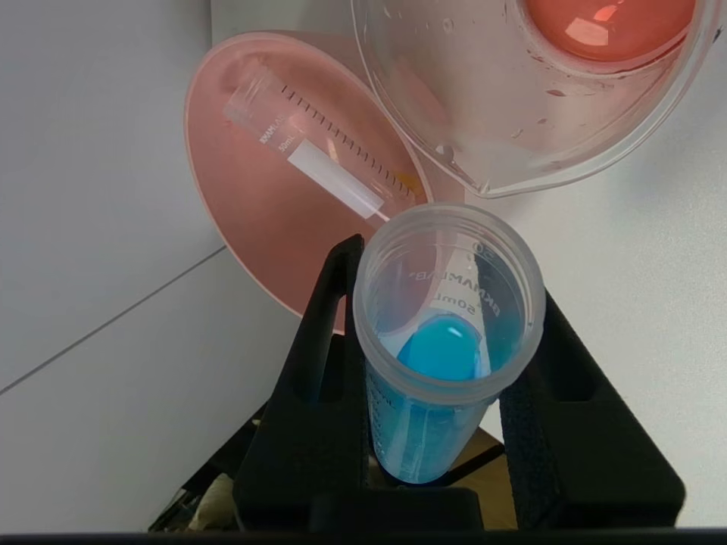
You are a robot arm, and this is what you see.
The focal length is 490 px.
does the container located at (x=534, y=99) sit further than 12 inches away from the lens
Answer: Nope
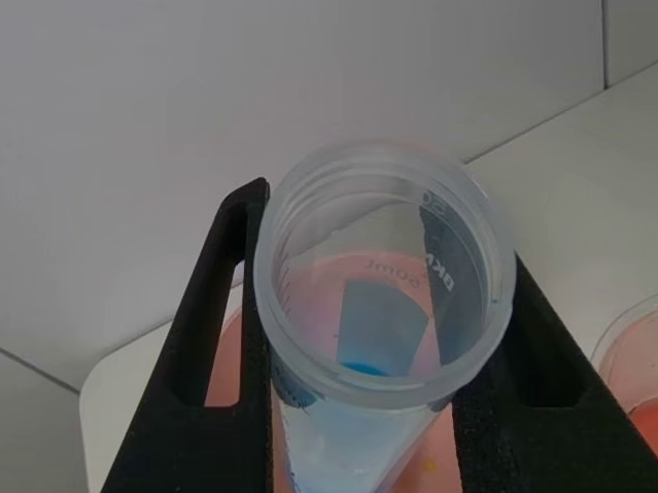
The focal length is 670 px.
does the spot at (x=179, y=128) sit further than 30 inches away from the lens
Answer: Nope
